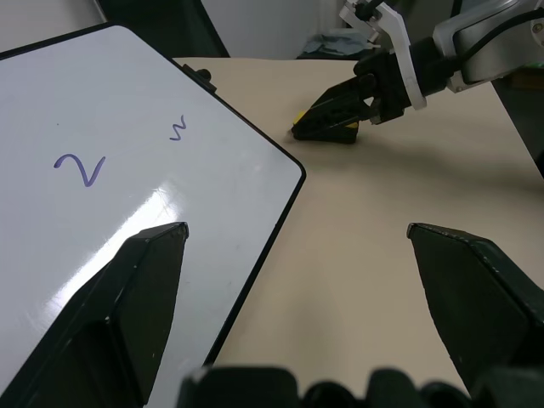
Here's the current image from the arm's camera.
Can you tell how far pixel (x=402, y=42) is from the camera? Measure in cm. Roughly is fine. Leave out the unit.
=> 27
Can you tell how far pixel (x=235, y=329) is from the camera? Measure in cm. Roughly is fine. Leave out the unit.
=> 19
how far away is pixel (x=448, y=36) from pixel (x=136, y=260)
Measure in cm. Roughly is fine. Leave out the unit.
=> 30
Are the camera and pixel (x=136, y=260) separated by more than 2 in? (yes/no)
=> yes
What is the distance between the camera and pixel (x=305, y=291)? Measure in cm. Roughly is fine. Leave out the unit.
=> 21
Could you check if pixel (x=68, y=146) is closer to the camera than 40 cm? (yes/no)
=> yes
